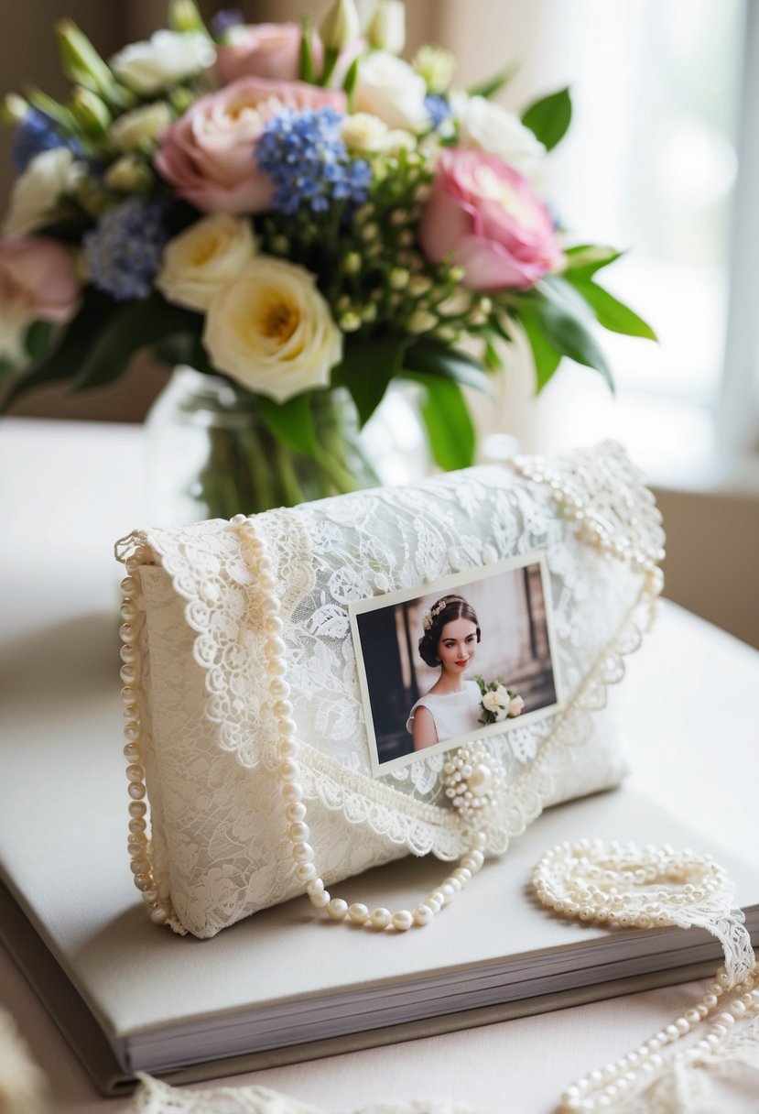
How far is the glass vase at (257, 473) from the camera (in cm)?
99.8
